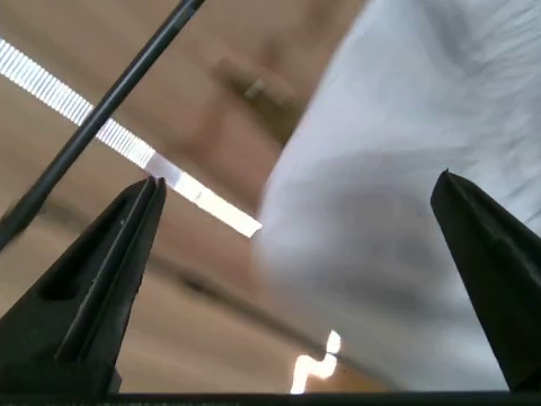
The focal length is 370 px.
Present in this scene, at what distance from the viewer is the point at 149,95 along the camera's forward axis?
2.336ft

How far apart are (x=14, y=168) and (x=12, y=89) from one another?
0.423ft

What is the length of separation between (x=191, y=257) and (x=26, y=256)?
342 mm

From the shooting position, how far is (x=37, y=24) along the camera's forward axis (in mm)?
558

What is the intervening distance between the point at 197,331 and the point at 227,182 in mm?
416

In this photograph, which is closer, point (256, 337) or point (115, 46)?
point (115, 46)

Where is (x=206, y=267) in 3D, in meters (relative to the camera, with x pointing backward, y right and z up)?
(-0.928, -0.163, -0.164)

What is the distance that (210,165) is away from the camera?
839 mm

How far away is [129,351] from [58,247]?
330 mm

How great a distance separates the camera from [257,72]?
0.78 m

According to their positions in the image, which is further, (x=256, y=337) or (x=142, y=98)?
(x=256, y=337)

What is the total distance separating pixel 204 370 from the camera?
104.2 centimetres

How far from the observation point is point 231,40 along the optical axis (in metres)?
0.72

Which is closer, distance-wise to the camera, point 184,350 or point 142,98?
point 142,98

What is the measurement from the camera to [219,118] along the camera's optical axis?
0.81 metres

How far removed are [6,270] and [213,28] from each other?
592 millimetres

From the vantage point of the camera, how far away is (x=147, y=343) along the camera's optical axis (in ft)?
2.94

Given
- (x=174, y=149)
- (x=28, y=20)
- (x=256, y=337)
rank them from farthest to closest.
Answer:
(x=256, y=337), (x=174, y=149), (x=28, y=20)

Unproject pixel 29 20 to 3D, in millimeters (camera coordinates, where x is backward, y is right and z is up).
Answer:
(-552, -368, 279)

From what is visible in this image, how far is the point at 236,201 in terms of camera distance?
2.993 ft

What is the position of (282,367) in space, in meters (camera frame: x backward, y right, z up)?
(-1.243, 0.039, -0.559)

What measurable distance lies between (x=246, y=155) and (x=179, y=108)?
0.20 metres

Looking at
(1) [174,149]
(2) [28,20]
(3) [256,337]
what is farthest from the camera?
(3) [256,337]
